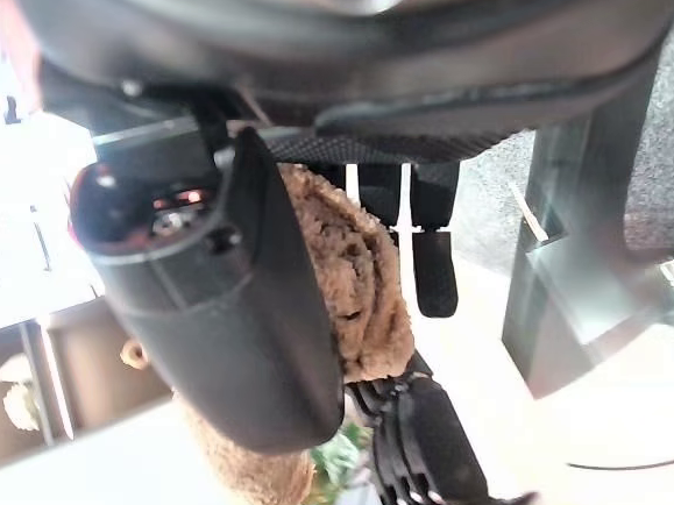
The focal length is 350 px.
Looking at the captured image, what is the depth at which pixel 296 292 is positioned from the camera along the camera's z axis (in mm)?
73

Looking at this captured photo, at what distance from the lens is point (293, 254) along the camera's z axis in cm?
7.2

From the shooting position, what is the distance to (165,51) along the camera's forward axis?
49 mm

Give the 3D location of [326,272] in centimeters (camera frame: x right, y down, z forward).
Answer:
(-0.3, 0.6, 10.0)

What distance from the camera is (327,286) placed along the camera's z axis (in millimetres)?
101

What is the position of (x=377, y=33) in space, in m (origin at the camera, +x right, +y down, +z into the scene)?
(0.005, -0.028, 0.046)

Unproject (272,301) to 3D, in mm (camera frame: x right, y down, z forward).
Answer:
(-12, 9, 66)

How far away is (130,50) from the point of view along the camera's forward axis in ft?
0.159

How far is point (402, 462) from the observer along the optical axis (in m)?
0.147

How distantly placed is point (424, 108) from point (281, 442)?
0.284ft

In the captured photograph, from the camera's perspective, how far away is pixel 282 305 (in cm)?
6.8

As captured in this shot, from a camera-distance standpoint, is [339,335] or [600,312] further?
[600,312]

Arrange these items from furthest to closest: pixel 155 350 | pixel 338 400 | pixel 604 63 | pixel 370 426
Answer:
pixel 370 426
pixel 338 400
pixel 155 350
pixel 604 63

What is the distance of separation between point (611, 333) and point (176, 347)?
361 millimetres

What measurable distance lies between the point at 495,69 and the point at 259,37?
33mm

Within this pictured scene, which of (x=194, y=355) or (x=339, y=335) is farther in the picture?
(x=339, y=335)

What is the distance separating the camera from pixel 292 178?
0.314 feet

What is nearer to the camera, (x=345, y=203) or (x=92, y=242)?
(x=92, y=242)

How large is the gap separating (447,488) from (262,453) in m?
0.072

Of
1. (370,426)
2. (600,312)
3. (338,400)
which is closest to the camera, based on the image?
(338,400)

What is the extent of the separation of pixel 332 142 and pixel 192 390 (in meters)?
0.062

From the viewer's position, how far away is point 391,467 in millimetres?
153

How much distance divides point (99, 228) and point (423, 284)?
4.64 inches
